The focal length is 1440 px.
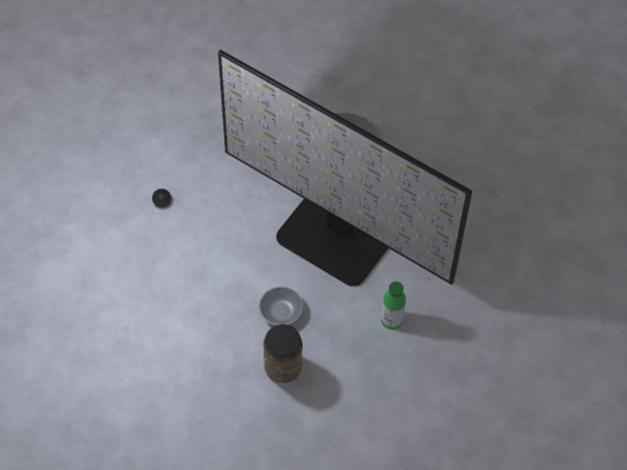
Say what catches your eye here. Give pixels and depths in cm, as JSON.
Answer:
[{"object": "bottle", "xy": [393, 306], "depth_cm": 292.3}, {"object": "bowl", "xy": [280, 305], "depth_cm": 303.1}]

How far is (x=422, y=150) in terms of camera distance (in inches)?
127.55

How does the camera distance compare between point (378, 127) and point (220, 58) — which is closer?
point (220, 58)

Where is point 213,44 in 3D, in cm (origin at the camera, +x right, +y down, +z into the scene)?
(-23.6, -44.8, 338.4)

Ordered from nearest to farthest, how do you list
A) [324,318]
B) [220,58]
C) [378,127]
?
[220,58] → [324,318] → [378,127]

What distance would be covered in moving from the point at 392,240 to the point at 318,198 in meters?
0.183

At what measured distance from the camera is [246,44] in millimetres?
3385

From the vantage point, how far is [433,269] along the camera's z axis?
2.959 m

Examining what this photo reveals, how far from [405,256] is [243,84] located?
49.4 cm

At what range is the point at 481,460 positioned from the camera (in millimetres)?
2865

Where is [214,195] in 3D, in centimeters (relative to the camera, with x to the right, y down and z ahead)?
(-21.9, -8.8, 317.2)

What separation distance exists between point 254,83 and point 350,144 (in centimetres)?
22.8

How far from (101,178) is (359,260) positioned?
1.989ft

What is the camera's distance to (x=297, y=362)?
2885 mm

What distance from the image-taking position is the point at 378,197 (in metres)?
2.868

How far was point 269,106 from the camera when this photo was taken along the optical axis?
2853mm

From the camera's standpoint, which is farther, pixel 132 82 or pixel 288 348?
pixel 132 82

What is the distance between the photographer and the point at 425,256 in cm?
293.5
